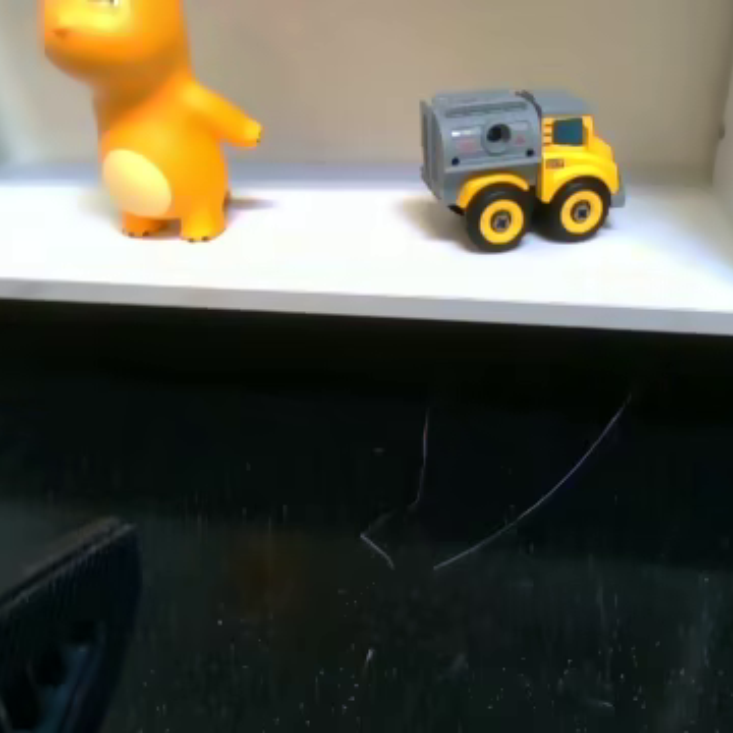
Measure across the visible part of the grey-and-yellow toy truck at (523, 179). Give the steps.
Real size ≈ 6.7 cm
Opposite edges: (520, 93), (525, 235)
Size in the image = √((525 − 520)² + (235 − 93)²) = 142 px
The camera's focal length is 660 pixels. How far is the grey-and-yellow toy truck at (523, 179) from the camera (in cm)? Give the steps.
Depth = focal length × real size ÷ size in the image = 660 × 6.7 ÷ 142 = 31.1 cm
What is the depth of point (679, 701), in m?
0.231
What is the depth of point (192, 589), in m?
0.281
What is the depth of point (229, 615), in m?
0.268
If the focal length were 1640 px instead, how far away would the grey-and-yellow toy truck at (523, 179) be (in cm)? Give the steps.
Depth = focal length × real size ÷ size in the image = 1640 × 6.7 ÷ 142 = 77.4 cm
